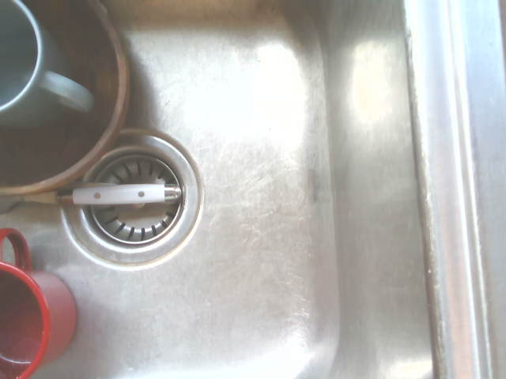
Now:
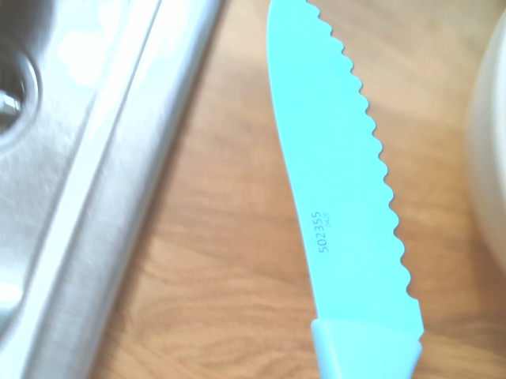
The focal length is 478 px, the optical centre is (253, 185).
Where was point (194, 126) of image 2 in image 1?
out of view
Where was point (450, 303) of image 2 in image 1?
out of view
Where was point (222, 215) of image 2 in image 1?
out of view
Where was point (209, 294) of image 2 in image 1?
out of view
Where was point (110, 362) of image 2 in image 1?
out of view
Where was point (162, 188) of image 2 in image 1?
out of view
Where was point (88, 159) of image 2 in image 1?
[454, 233]
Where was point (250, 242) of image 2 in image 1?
out of view
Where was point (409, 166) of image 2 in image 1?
out of view
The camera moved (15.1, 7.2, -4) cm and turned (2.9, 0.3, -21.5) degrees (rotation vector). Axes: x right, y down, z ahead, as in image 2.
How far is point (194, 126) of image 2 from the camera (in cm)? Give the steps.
Same point in image 1: out of view, so can't triangulate
Depth ~ 24.8 cm
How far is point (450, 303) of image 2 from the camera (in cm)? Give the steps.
Same point in image 1: out of view, so can't triangulate
Depth ~ 24.6 cm
